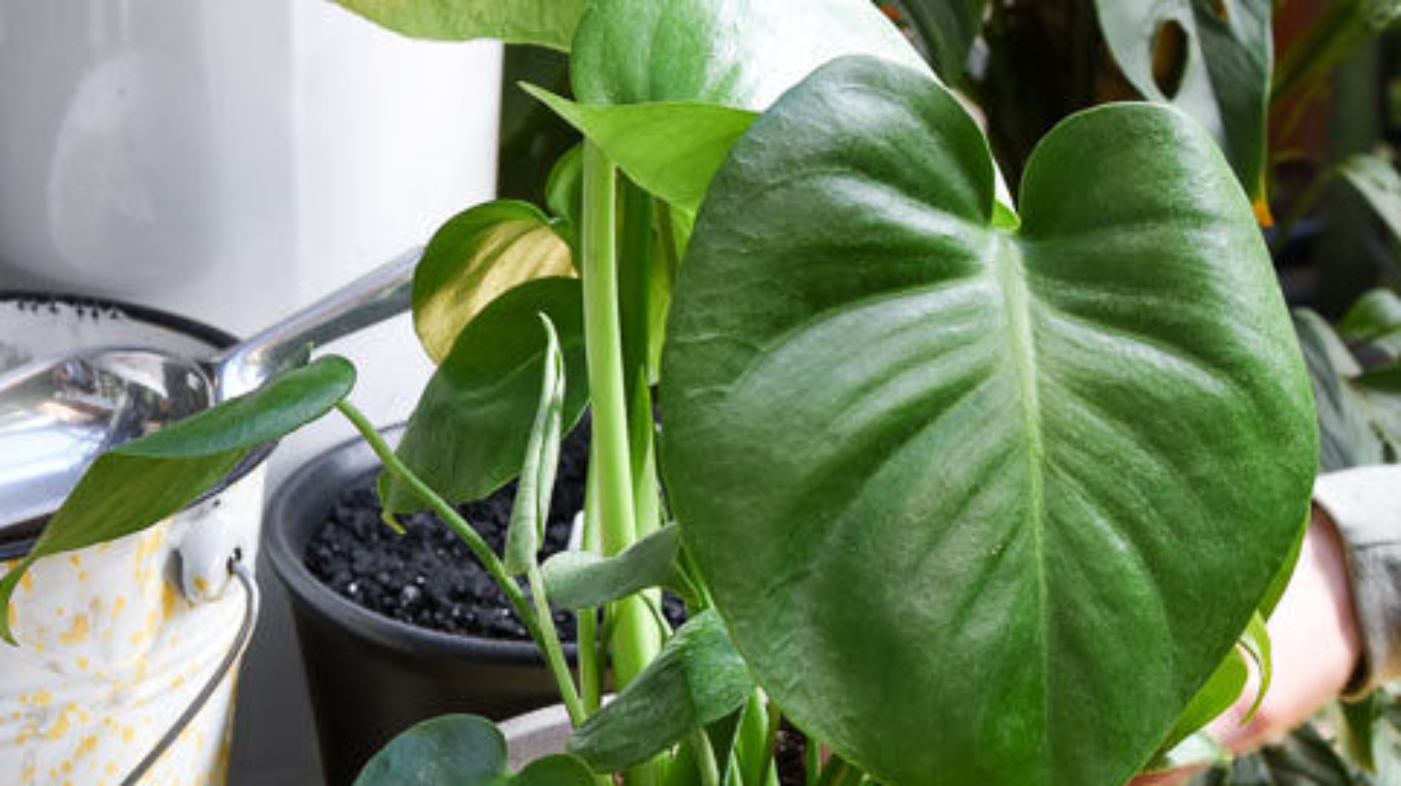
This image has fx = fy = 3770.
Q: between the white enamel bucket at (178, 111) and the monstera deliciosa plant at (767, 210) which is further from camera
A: The farther one is the white enamel bucket.
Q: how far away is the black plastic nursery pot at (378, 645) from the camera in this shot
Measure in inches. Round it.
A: Around 50 inches.
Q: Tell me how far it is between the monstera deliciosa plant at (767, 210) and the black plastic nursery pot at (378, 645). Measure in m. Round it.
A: They're about 0.40 meters apart.
